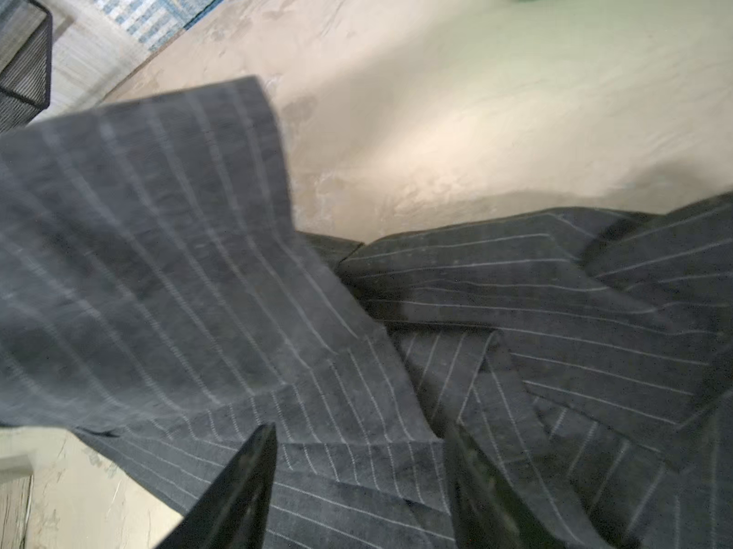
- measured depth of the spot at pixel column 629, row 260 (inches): 5.1
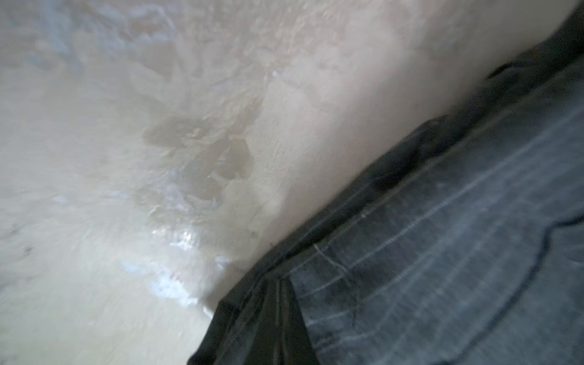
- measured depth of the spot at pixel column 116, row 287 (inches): 4.1
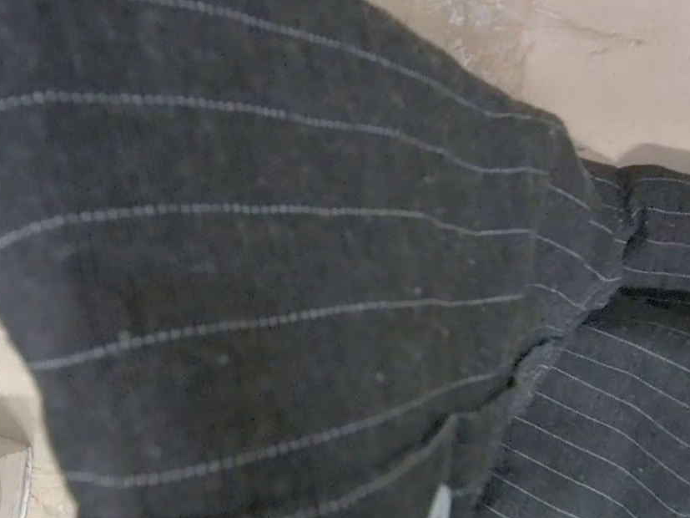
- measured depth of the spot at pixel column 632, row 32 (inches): 9.4
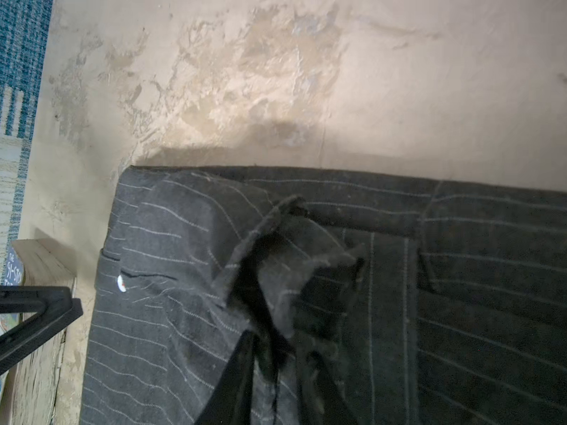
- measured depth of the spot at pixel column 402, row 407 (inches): 3.5
